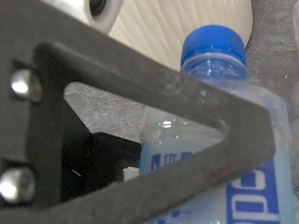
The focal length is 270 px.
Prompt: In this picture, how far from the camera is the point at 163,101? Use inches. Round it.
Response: I'd estimate 3 inches.

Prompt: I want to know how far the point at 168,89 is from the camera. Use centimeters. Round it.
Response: Roughly 7 centimeters.

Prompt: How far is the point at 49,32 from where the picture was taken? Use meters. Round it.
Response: Approximately 0.07 meters.

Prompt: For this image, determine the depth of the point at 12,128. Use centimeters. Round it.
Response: The depth is 6 centimeters.

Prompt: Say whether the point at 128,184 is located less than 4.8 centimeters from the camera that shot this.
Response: No.

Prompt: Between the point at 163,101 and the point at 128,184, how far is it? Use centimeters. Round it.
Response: Roughly 2 centimeters in a straight line.

